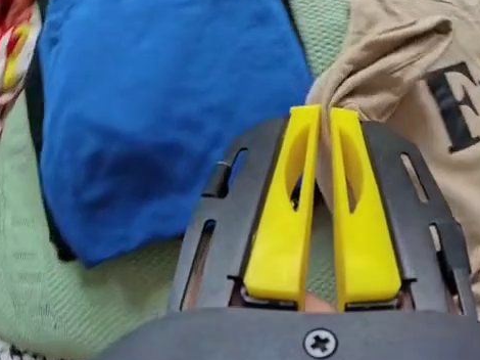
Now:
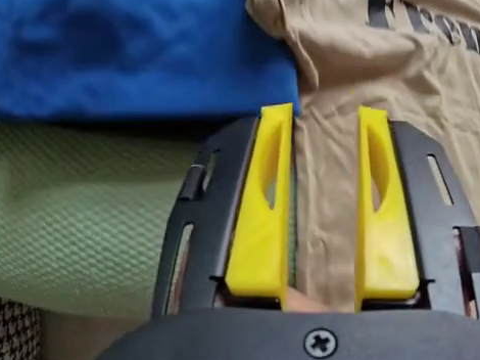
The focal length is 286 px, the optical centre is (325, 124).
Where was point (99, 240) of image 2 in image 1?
hidden
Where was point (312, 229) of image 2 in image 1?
hidden
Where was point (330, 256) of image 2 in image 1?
hidden
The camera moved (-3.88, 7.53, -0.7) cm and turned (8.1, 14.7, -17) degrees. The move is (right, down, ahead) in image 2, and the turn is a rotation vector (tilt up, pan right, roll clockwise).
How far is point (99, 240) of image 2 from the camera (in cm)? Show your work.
Same point in image 1: hidden, so can't triangulate
Depth by eye ≈ 17.3 cm
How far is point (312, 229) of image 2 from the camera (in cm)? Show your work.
Same point in image 1: hidden, so can't triangulate
Depth by eye ≈ 25.1 cm
